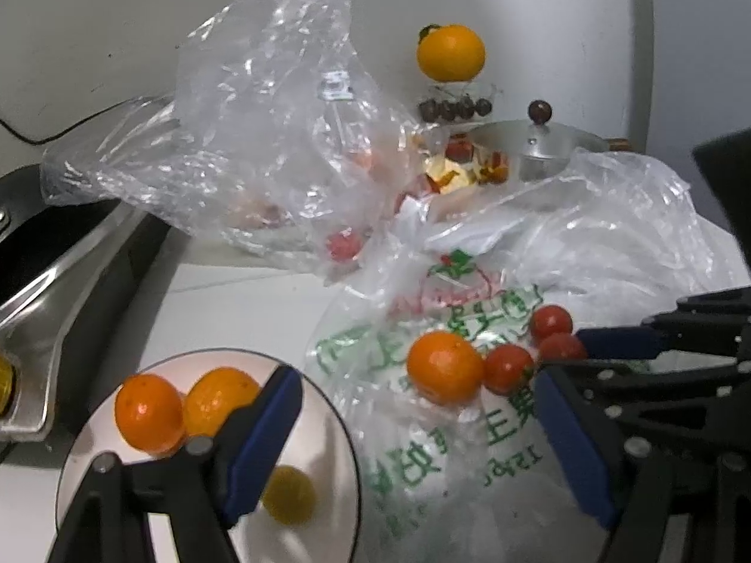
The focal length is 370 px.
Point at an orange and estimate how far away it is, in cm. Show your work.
Location: (446, 370)
Opposite edges: (409, 350), (480, 386)
Size in pixels = √((480 - 409)² + (386 - 350)²) = 80 px
Real size ≈ 4.0 cm
Distance from the camera = focal length · real size / size in pixels = 370 · 4.0 / 80 = 18.5 cm
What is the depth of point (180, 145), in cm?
30.6
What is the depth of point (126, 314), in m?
0.271
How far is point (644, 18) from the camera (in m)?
0.606
